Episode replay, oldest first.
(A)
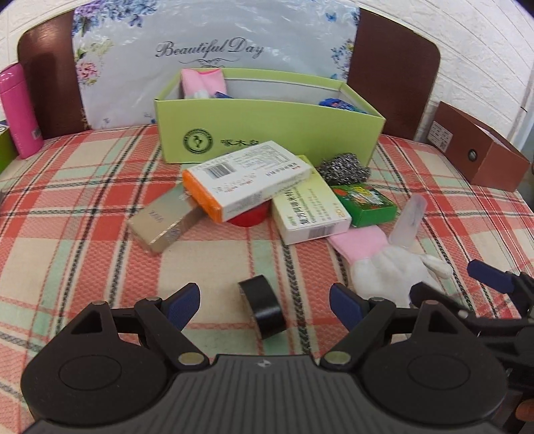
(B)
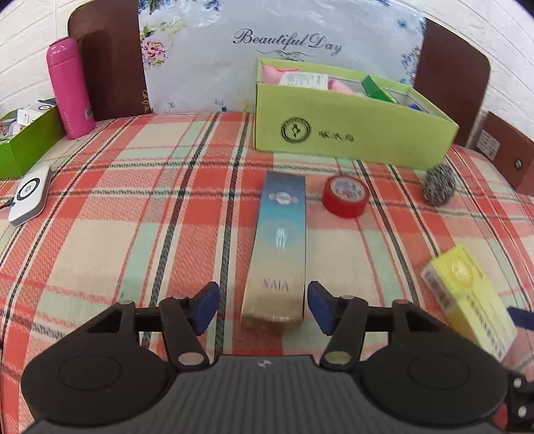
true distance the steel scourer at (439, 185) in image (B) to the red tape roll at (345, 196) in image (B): 14.0 centimetres
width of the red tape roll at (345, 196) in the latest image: 4.5 centimetres
